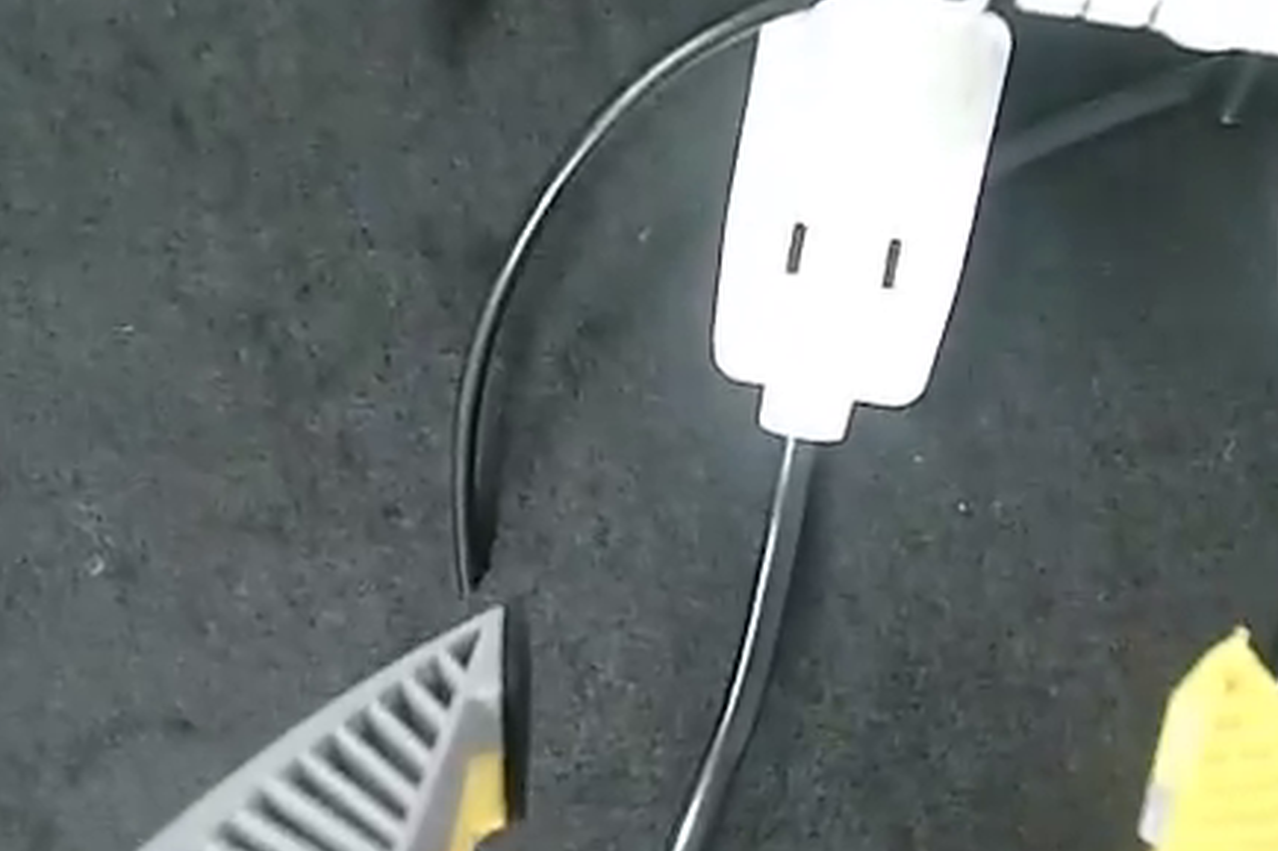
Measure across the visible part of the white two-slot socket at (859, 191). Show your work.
Actual size ≈ 3.0 cm
Edges: (738, 164), (974, 217)
Apparent size = √((974 - 738)² + (217 - 164)²) = 242 px
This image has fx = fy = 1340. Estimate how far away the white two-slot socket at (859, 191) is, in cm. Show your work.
Distance from the camera = focal length · actual size / apparent size = 1340 · 3.0 / 242 = 16.6 cm
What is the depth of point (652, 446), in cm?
19.8
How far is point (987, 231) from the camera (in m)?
0.184
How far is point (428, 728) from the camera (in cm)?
11.2
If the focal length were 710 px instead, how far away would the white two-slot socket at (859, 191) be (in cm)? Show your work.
Distance from the camera = focal length · actual size / apparent size = 710 · 3.0 / 242 = 8.8 cm
